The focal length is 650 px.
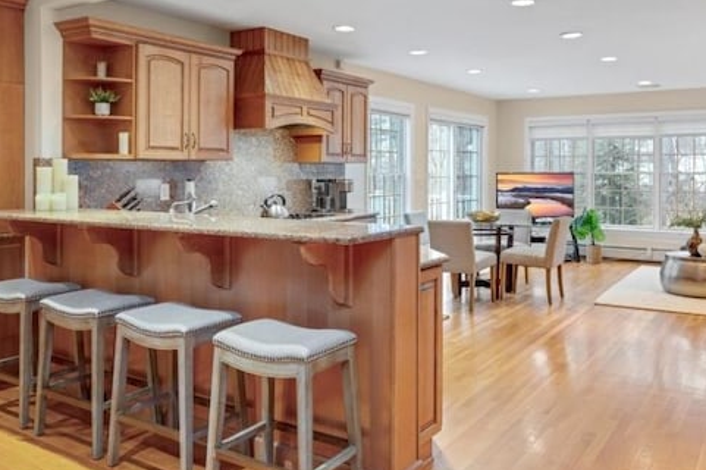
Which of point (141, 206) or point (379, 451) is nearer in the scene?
point (379, 451)

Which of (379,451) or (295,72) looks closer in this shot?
(379,451)

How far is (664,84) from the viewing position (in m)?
8.46

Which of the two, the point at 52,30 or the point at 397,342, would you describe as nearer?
the point at 397,342

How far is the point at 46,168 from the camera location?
408 cm

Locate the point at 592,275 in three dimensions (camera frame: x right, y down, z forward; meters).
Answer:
(3.10, 0.52, 8.28)

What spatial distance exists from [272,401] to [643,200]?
8.28 m

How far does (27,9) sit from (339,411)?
3.25m

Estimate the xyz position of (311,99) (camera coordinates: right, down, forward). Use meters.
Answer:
(-0.36, -1.19, 5.70)

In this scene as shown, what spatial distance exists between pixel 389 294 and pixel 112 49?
300 centimetres

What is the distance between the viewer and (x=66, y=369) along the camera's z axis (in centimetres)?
376

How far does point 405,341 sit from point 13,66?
3.13 m

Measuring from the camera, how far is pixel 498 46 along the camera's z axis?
6.01 metres

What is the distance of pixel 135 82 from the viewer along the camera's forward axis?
14.6 feet

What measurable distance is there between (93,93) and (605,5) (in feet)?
11.8

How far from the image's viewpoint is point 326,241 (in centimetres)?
239

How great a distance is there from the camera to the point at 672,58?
21.5 feet

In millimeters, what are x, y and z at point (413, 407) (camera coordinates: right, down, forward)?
(252, 717, 2723)

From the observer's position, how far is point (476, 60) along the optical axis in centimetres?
679

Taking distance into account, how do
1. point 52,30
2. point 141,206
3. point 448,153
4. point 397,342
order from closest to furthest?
point 397,342, point 52,30, point 141,206, point 448,153

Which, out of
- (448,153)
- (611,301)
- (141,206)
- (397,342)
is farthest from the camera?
(448,153)

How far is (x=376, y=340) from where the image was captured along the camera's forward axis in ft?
8.73

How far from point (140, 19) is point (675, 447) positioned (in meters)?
4.42
